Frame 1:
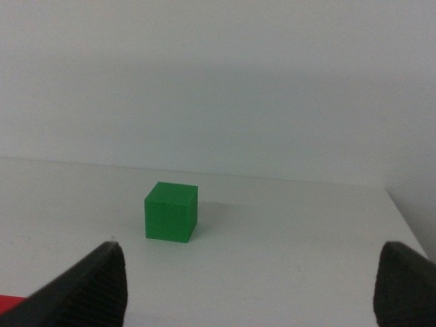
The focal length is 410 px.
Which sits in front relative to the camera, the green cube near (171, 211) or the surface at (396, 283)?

the surface at (396, 283)

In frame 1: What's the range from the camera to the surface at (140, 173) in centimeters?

64.4 cm

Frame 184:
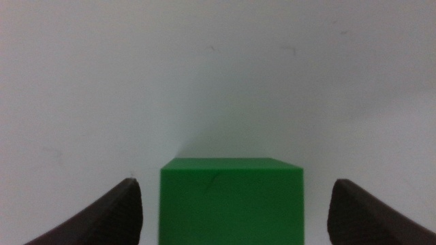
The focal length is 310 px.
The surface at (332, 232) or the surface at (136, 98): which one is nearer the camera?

the surface at (332, 232)

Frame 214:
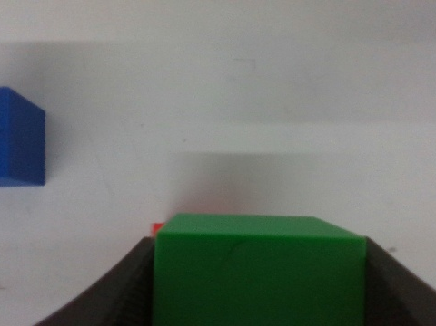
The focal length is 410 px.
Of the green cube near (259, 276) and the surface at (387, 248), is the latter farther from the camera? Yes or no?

yes

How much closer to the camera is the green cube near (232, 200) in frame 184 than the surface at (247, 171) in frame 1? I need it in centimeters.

54.7 cm

